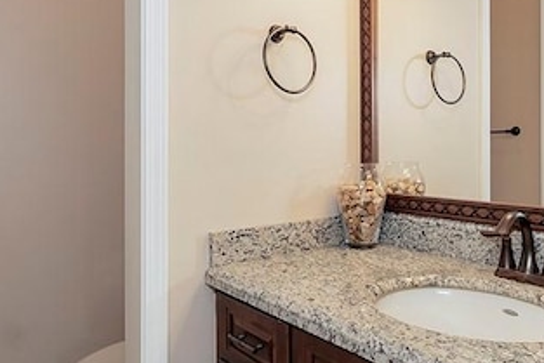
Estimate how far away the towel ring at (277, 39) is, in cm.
140.0
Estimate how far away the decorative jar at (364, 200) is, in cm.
145.5
